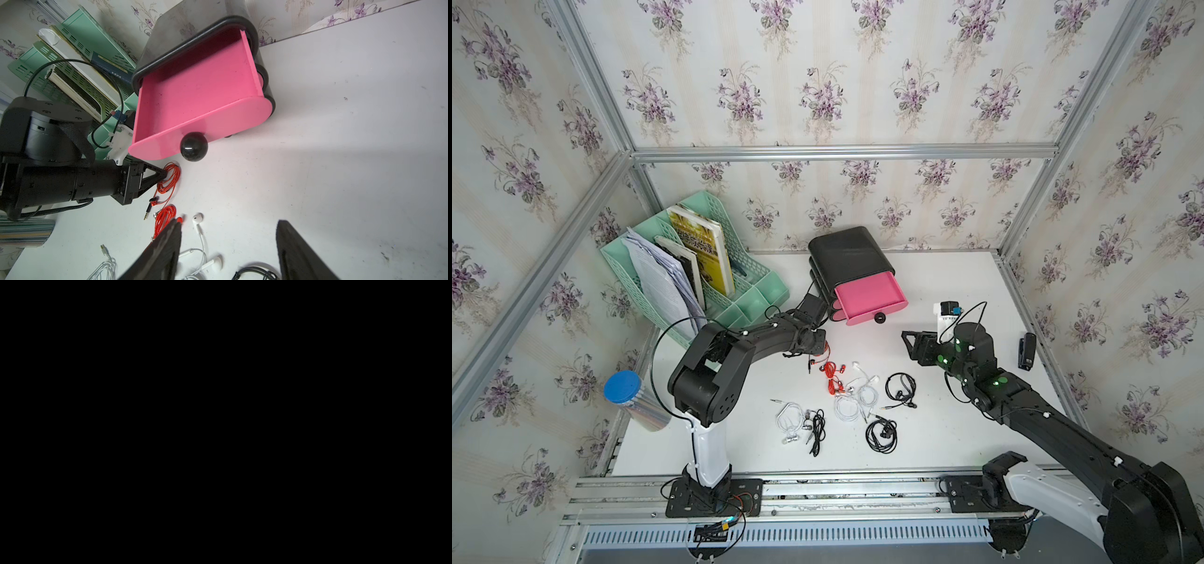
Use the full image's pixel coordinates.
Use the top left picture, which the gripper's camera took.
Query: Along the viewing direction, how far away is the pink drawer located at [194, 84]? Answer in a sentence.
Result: The image puts the pink drawer located at [194, 84] at a depth of 24.1 centimeters.
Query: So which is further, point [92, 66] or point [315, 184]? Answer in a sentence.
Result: Given point [92, 66] and point [315, 184], the farther one from the lens is point [92, 66].
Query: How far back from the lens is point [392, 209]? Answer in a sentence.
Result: Point [392, 209] lies at roughly 18.1 centimeters from the camera.
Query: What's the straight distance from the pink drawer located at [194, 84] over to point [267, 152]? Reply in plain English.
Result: Straight-line distance, the pink drawer located at [194, 84] to point [267, 152]: 16.4 centimeters.
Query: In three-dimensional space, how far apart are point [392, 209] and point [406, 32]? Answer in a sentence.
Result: The Euclidean distance from point [392, 209] to point [406, 32] measures 30.6 centimeters.
